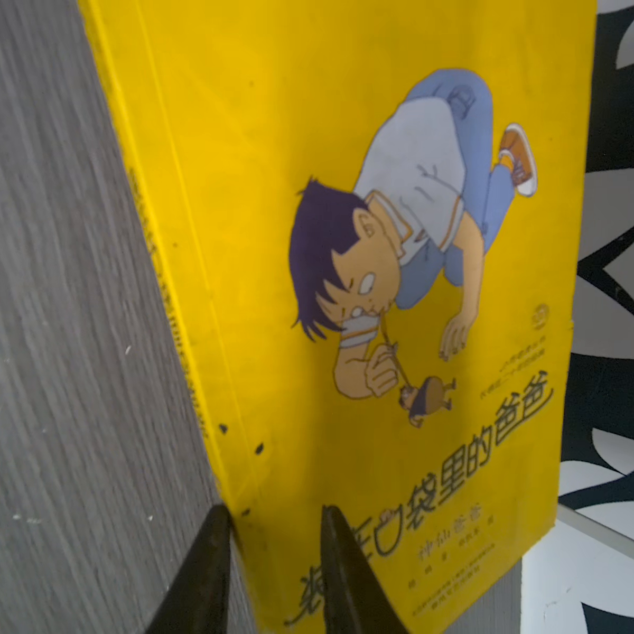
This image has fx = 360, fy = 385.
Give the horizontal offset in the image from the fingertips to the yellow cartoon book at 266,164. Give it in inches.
left: 0.1 in
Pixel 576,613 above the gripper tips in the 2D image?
no
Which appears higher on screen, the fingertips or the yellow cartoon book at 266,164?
the yellow cartoon book at 266,164
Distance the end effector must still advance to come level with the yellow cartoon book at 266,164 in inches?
around 1.0 in
